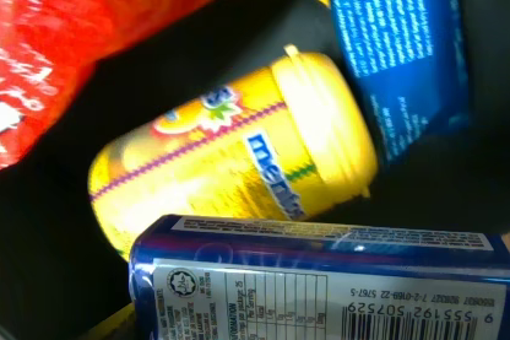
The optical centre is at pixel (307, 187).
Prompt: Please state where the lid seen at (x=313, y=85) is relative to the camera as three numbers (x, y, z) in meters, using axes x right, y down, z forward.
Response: (0.002, -0.030, 0.118)

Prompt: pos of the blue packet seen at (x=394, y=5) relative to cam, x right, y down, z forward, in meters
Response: (0.028, -0.058, 0.126)

